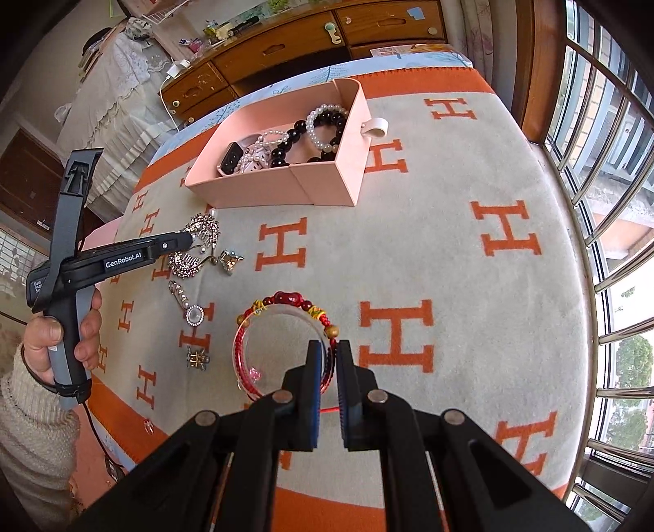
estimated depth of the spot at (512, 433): 9.8 cm
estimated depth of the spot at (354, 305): 16.1 cm
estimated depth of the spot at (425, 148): 18.2 cm
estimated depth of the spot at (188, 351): 19.9 cm
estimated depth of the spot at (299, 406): 7.5 cm
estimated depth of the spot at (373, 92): 23.2 cm
